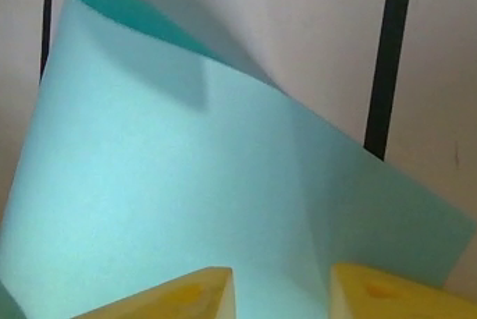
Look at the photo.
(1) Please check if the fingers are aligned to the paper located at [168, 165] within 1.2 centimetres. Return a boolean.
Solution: False
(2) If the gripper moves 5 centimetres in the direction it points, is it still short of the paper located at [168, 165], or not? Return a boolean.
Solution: False
